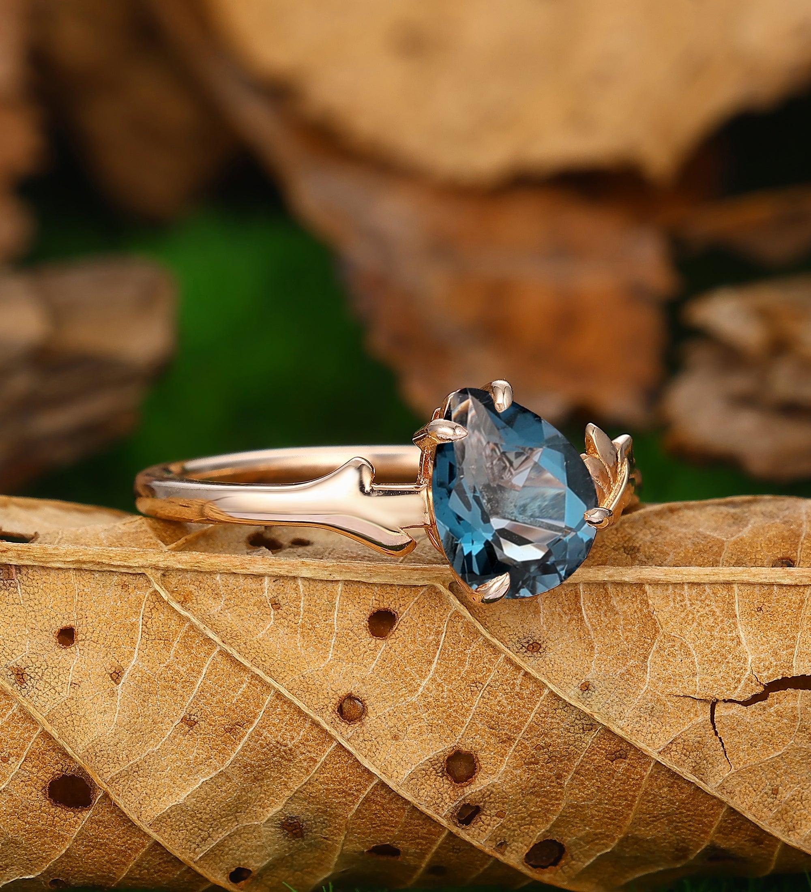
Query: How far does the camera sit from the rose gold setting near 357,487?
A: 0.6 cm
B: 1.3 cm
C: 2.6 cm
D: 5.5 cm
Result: D
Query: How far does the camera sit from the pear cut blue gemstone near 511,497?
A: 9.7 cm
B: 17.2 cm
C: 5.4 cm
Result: C
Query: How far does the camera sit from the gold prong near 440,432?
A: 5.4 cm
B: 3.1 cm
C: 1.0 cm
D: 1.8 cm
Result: A
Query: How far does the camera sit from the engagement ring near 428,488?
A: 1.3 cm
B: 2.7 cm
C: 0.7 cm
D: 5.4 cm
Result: D
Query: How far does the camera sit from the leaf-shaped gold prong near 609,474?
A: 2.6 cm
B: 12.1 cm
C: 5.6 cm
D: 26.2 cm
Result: C
